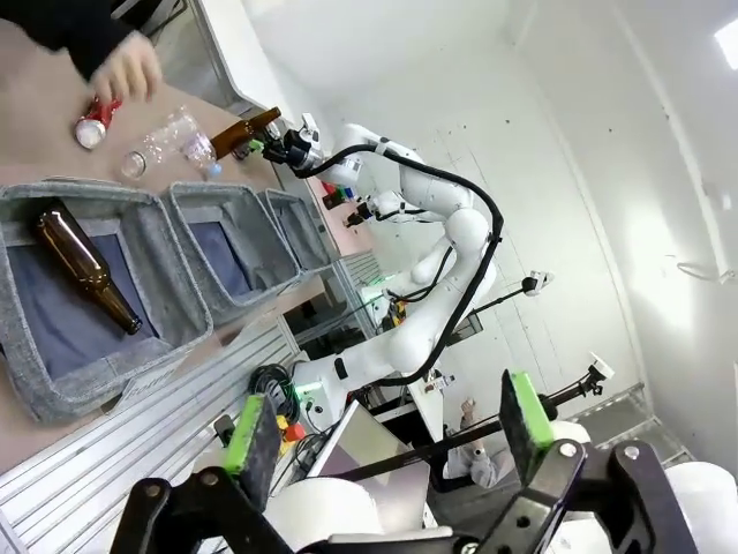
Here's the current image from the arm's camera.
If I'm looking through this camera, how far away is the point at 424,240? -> about 3.618 m
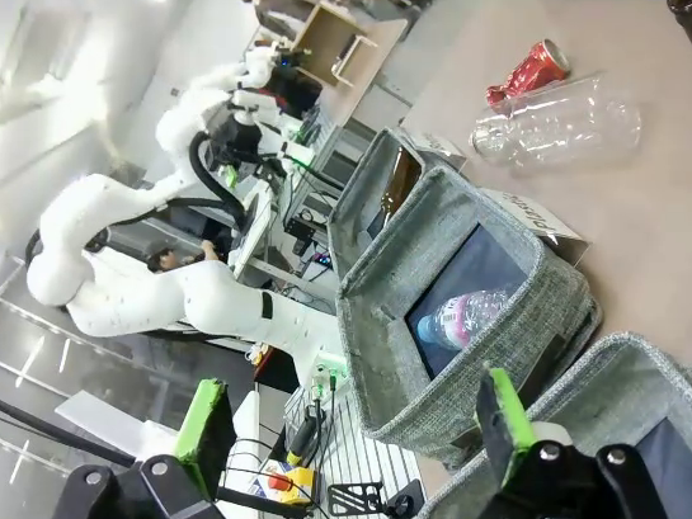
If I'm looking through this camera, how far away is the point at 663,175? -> about 0.334 m
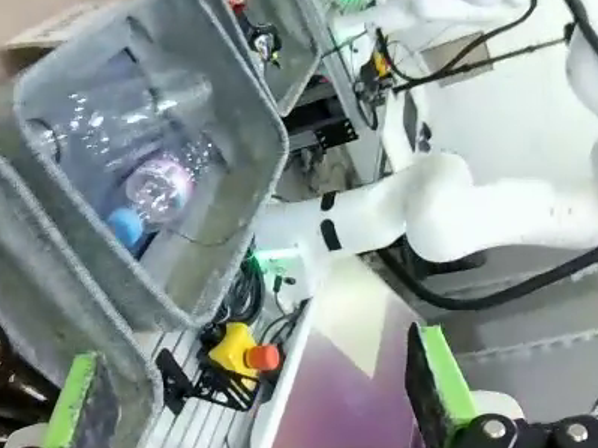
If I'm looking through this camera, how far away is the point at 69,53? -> about 0.351 m
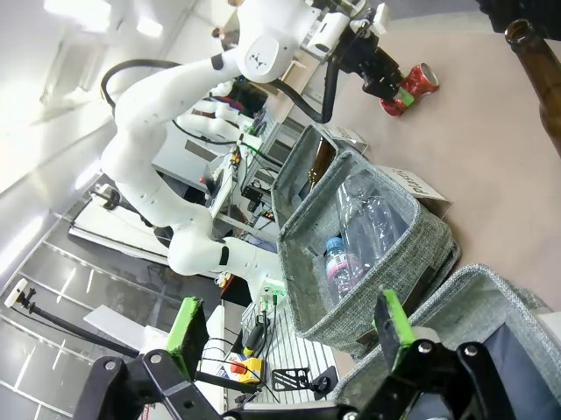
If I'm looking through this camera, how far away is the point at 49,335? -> about 2.637 m
